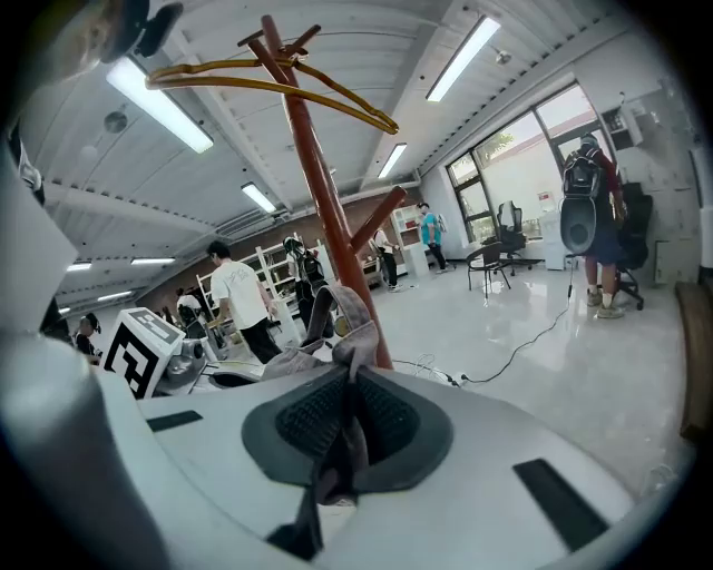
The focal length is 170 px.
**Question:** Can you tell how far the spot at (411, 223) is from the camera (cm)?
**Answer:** 427.8

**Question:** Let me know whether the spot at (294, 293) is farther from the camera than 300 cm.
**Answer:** no

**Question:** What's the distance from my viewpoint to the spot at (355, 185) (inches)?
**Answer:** 156.1

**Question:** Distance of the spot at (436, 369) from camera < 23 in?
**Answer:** no

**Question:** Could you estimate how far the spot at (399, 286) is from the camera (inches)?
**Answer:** 145.9

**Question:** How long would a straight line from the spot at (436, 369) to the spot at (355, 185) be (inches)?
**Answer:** 169.2

